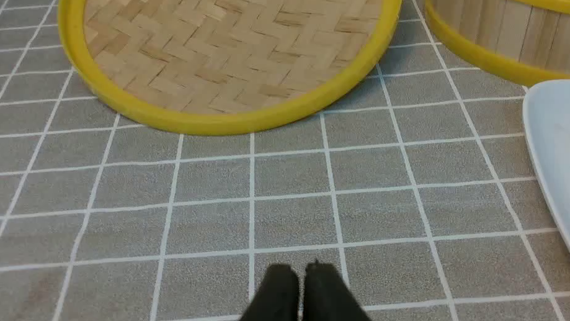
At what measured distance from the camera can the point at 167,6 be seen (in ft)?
1.51

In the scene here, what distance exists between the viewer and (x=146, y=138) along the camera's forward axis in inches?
15.02

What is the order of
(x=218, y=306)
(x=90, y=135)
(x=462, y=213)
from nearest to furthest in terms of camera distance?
1. (x=218, y=306)
2. (x=462, y=213)
3. (x=90, y=135)

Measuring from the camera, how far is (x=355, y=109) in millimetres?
391

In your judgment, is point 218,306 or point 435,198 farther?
point 435,198

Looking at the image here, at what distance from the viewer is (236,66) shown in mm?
422

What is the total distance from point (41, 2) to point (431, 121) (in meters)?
0.40

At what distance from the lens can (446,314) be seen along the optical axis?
26.5 cm

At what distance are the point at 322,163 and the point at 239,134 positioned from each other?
2.49 inches

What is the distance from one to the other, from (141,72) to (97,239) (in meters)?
0.15

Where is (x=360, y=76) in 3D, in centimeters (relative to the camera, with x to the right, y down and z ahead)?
(5.2, -5.9, 39.1)

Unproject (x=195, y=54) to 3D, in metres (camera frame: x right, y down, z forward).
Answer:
(-0.069, -0.082, 0.434)

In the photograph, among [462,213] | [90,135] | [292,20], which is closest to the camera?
[462,213]

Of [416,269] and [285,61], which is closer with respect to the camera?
[416,269]

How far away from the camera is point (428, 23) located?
47.0 centimetres

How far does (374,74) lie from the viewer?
422 millimetres

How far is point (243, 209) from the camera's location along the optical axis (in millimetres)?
325

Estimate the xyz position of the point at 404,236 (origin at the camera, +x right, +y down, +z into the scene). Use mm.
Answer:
(64, 41, 303)

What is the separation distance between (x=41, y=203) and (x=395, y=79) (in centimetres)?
25.6

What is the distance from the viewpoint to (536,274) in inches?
10.96

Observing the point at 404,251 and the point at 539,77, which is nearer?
the point at 404,251

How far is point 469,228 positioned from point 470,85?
0.14m

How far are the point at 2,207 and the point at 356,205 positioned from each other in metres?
0.21
